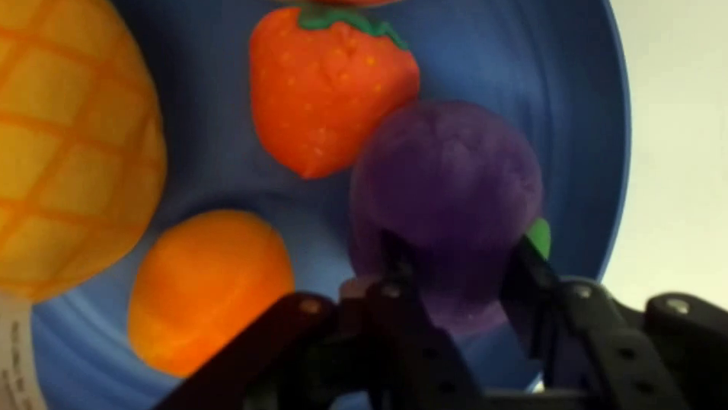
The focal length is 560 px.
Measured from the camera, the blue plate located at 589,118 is twenty-two centimetres away.
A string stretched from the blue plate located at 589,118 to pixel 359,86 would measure ten centimetres.
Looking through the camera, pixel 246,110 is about twenty-one centimetres away.
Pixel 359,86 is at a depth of seventeen centimetres.
